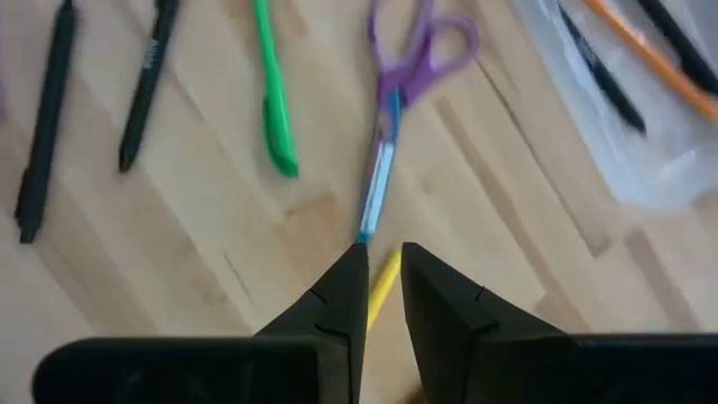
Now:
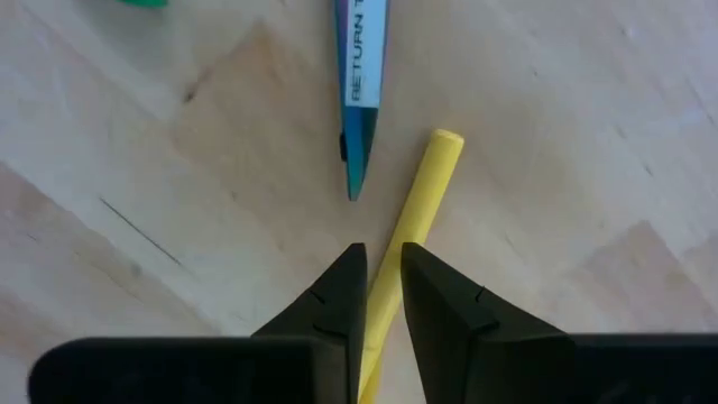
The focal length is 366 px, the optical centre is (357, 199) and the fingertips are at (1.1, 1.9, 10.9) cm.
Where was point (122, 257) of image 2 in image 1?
[219, 288]
